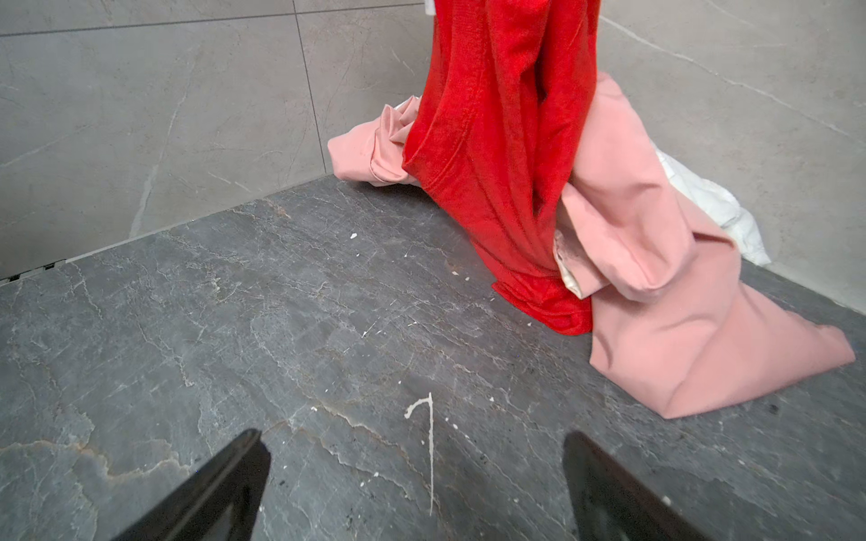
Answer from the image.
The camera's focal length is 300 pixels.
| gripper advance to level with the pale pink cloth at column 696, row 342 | 9.9 cm |
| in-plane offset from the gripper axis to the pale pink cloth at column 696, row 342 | 19.3 cm to the right and 4.5 cm down |
